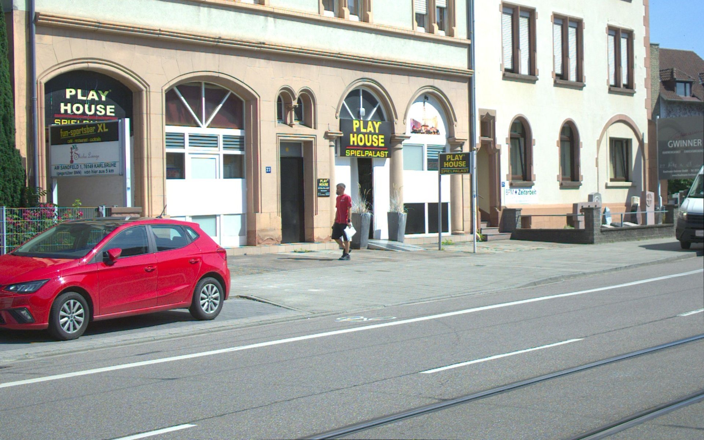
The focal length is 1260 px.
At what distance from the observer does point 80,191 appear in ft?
92.3

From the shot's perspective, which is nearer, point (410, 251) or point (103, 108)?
point (103, 108)

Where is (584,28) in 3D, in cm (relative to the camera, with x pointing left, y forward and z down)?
(-780, 4176, -617)

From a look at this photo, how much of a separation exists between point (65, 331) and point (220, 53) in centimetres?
1362

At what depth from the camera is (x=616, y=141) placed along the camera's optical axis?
143 feet

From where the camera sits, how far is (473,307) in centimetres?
1983

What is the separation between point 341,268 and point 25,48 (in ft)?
25.9

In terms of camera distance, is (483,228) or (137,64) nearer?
(137,64)

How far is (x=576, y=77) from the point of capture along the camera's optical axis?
41.1 m

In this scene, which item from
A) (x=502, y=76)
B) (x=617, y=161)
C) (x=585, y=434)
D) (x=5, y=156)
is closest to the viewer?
(x=585, y=434)

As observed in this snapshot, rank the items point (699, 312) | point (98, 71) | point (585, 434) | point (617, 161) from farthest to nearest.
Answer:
point (617, 161)
point (98, 71)
point (699, 312)
point (585, 434)

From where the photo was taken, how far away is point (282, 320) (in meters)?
18.2

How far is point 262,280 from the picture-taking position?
2389cm

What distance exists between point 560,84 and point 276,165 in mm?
13947

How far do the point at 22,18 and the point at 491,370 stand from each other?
15.4 meters

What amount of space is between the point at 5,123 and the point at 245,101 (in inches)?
290

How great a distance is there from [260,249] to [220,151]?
2.51 m

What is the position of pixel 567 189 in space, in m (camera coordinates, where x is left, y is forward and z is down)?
(-7.01, 40.50, -0.83)

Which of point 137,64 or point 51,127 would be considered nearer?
point 51,127

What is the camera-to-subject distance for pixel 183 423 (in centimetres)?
915

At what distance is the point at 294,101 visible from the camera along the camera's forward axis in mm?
30453

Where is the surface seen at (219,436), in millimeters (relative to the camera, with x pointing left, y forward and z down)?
(877, 8477, 1484)

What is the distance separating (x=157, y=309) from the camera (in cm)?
1666
